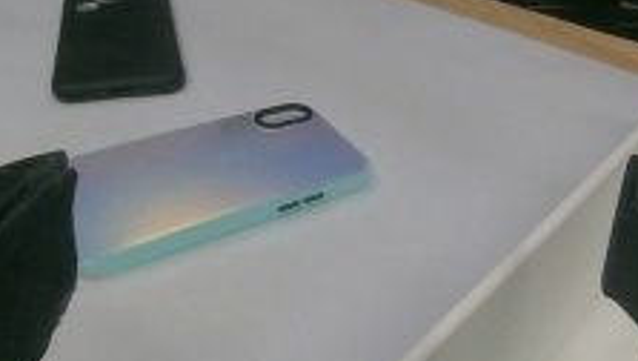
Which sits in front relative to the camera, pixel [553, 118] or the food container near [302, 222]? I can't answer that: there isn't a food container in the photo.
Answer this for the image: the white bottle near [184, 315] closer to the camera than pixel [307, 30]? I can't spot any white bottle.
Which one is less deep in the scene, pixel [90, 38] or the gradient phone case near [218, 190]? The gradient phone case near [218, 190]
